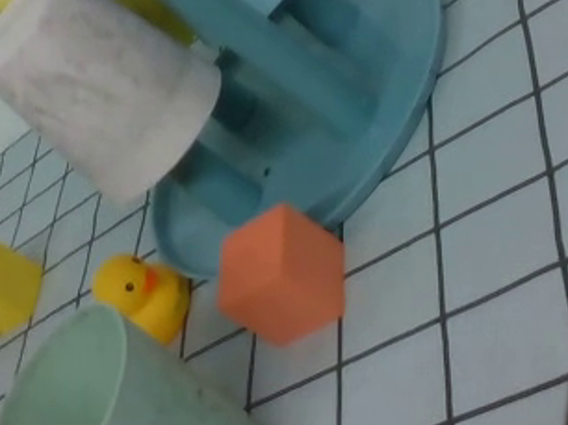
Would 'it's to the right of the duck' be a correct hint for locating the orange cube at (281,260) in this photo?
yes
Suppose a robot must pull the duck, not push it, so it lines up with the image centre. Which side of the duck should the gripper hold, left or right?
right
